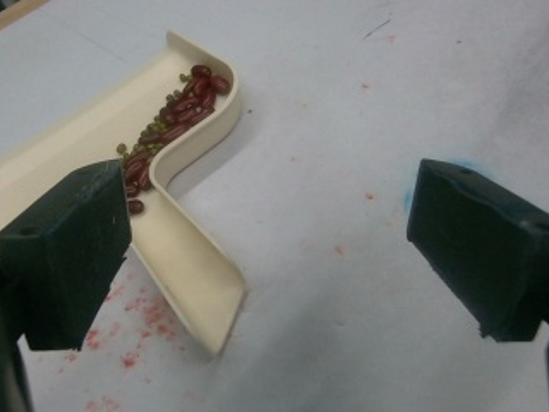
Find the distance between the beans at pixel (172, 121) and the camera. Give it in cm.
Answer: 20.3 centimetres
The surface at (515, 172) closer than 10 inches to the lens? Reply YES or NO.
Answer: YES
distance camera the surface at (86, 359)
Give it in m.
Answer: 0.145 metres
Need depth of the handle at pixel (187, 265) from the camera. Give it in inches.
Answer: 6.3 inches
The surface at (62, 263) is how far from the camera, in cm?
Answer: 6.9 centimetres
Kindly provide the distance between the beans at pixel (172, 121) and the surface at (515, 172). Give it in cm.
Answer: 16.6 centimetres
